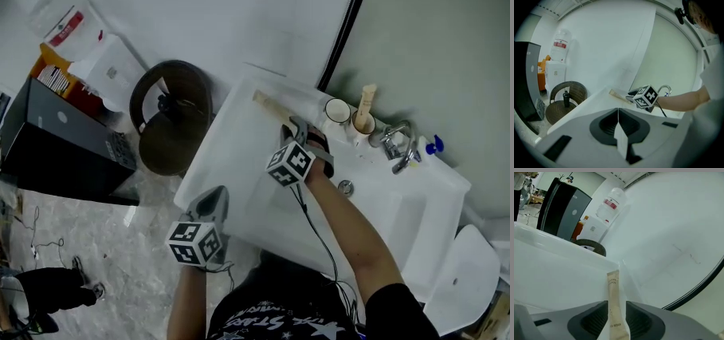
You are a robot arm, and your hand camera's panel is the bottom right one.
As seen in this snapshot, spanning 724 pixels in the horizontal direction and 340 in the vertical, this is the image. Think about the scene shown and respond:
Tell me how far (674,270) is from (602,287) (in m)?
0.23

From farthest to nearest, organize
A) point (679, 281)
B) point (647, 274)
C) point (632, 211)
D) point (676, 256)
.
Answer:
1. point (632, 211)
2. point (647, 274)
3. point (676, 256)
4. point (679, 281)

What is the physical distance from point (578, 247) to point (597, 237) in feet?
2.58

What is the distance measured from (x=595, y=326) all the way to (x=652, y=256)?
0.889 ft

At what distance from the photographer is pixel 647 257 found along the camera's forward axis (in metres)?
0.27

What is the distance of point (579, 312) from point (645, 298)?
0.21 m

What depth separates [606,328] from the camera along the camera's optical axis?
99mm

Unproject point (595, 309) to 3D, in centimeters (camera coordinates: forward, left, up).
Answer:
(6.3, 2.9, -6.4)

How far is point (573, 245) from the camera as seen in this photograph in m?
0.21

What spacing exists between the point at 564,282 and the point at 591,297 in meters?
0.07

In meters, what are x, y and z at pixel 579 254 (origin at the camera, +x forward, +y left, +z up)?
(0.214, 0.135, 0.010)

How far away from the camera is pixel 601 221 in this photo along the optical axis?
87.4cm

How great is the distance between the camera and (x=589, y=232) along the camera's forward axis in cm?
87.6

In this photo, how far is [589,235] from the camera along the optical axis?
89.8 centimetres

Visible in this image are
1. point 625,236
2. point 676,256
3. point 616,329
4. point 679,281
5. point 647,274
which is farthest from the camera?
point 625,236

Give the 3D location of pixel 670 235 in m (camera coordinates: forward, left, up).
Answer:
(0.226, -0.198, 0.087)

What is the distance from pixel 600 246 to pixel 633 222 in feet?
1.41

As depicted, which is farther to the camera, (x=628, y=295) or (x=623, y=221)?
(x=623, y=221)

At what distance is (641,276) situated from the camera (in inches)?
9.84

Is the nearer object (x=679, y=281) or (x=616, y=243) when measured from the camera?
(x=679, y=281)

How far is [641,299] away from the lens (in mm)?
192

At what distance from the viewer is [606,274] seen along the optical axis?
0.24 meters
